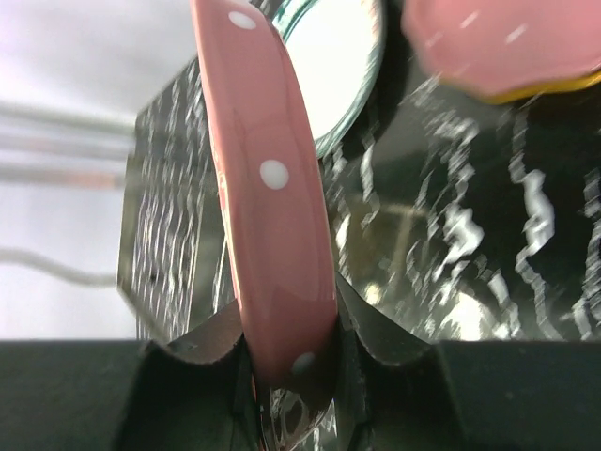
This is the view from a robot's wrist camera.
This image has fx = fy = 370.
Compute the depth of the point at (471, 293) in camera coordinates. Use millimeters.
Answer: 273 mm
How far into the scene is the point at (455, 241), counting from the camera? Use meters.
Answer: 0.283 m
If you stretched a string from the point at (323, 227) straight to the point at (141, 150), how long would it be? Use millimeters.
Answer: 935 mm
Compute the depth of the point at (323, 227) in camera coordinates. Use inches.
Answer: 3.6 in
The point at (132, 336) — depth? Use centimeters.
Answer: 93.3 cm
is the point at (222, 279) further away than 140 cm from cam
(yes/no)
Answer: No
